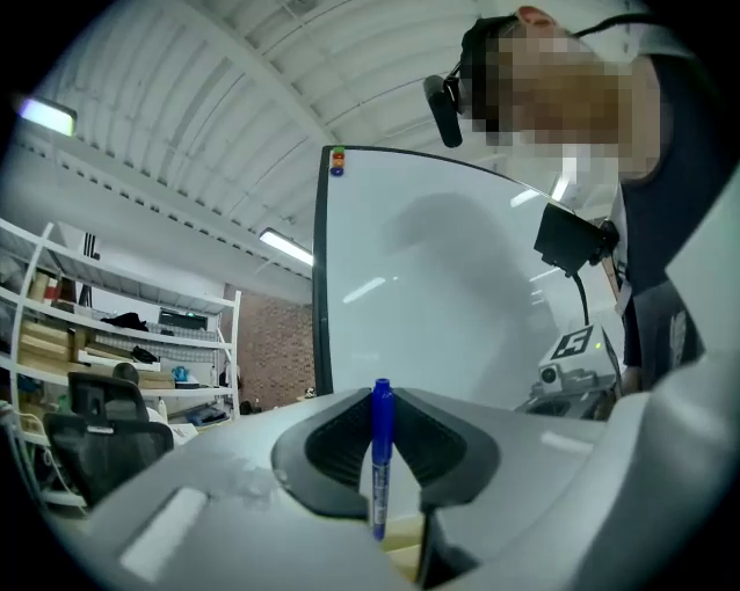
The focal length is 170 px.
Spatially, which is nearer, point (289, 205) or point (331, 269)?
point (331, 269)

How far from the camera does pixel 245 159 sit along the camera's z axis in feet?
3.61

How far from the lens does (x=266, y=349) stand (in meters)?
3.59

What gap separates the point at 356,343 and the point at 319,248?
149 millimetres

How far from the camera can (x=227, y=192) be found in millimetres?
1342

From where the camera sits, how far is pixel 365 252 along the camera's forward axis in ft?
0.86

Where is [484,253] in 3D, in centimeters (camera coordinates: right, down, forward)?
(21.9, -8.3, 29.6)

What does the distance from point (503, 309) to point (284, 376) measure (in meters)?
3.98

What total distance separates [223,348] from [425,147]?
258.9 centimetres

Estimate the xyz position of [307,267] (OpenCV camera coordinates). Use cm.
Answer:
(-103.8, -47.7, 283.0)

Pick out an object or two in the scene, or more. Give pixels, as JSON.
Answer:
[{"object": "blue marker", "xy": [379, 455]}]

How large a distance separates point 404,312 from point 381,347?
5.8cm

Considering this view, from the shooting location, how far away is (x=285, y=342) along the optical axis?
342.3cm

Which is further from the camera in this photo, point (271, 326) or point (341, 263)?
point (271, 326)

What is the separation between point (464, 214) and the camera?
12.73 inches

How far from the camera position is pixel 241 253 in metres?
2.16

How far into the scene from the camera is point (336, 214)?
28.0cm

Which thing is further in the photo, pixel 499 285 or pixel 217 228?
pixel 217 228
